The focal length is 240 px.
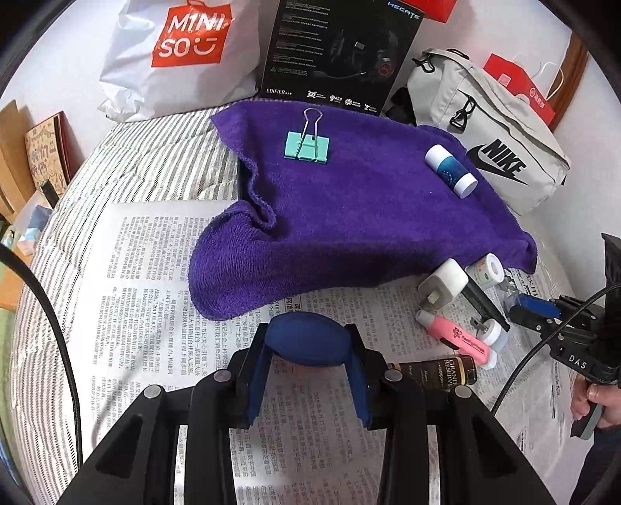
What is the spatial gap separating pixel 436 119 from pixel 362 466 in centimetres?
44.8

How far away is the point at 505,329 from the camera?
0.149 metres

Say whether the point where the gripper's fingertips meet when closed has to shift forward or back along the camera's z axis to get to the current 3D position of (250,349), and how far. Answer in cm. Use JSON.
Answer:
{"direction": "back", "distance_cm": 3.6}

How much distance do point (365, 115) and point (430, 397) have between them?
11.98 inches

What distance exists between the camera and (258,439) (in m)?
0.099

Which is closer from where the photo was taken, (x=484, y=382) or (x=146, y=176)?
(x=484, y=382)

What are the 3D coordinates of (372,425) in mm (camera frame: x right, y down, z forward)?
(21, 50, 64)

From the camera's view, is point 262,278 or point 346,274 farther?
point 346,274

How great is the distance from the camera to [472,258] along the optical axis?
0.564 feet

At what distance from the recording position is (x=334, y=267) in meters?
0.137

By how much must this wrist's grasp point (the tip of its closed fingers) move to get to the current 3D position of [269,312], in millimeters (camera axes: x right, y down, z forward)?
(-22, -10, 8)

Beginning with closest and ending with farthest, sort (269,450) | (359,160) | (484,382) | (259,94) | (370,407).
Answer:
(370,407) → (269,450) → (484,382) → (359,160) → (259,94)

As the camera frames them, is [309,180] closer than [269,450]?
No

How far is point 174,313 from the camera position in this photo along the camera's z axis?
0.403 ft

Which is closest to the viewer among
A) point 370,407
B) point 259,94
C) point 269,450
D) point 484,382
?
point 370,407

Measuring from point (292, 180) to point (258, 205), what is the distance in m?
0.066

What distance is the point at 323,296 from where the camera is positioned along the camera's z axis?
0.152m

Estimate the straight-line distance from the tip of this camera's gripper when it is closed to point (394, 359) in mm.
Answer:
62

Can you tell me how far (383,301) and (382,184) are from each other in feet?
0.420

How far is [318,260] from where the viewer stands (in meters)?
0.127

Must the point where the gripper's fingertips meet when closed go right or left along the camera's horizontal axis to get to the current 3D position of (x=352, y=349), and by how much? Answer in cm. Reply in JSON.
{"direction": "right", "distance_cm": 2.0}

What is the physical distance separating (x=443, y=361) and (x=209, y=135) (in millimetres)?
309

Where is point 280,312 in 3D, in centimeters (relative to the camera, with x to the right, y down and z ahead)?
(-1.6, 2.5, 14.0)

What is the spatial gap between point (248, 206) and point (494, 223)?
12.36 inches

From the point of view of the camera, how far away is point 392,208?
20.7 cm

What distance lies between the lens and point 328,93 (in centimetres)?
30.6

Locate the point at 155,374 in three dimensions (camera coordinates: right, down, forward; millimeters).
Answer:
(-83, 57, 102)
